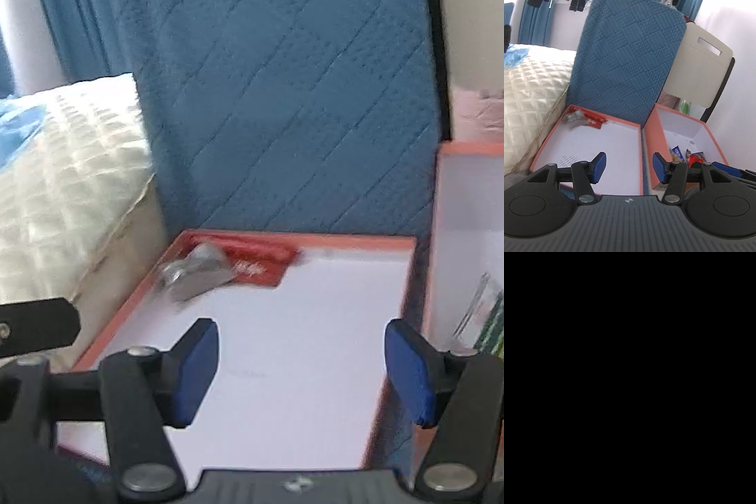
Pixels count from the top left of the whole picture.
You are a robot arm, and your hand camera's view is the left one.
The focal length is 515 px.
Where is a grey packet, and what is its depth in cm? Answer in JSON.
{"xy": [193, 272], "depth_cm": 58.1}
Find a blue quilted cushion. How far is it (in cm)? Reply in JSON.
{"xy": [285, 44], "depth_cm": 51.3}
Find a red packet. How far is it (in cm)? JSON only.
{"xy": [257, 262], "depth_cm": 61.3}
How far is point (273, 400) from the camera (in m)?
0.454
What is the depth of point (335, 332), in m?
0.509
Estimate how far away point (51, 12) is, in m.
2.209
